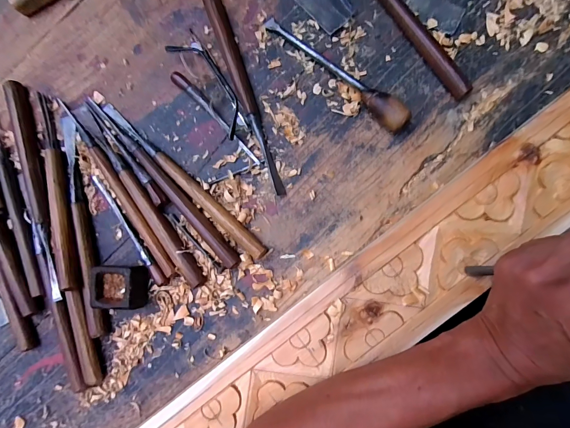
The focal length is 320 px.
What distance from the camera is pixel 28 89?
1.321 ft

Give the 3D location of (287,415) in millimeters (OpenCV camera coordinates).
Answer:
(3, 163, 255)

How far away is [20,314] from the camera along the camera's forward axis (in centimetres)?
37.8

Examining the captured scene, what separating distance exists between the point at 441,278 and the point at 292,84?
25.5cm

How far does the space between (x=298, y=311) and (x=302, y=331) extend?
19mm

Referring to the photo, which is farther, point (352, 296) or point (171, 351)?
point (171, 351)

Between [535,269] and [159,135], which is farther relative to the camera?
[159,135]

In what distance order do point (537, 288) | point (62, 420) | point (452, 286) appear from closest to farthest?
point (537, 288)
point (452, 286)
point (62, 420)

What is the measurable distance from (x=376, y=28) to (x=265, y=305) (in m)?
0.321

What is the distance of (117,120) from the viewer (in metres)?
0.384

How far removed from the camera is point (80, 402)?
1.220ft

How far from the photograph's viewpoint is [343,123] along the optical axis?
1.128ft

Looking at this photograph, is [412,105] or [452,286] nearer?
[452,286]

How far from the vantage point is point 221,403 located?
1.031 feet

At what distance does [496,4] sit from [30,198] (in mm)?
549

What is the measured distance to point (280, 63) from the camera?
362mm

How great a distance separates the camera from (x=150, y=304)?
368 millimetres

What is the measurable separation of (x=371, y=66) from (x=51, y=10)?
0.385 m

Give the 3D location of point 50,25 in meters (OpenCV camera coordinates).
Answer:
(-0.277, -0.224, 0.409)

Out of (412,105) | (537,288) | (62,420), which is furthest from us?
(62,420)

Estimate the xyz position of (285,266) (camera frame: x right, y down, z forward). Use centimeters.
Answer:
(0.2, 5.6, 34.1)

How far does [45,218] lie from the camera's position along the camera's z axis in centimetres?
37.0

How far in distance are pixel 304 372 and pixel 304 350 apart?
21mm
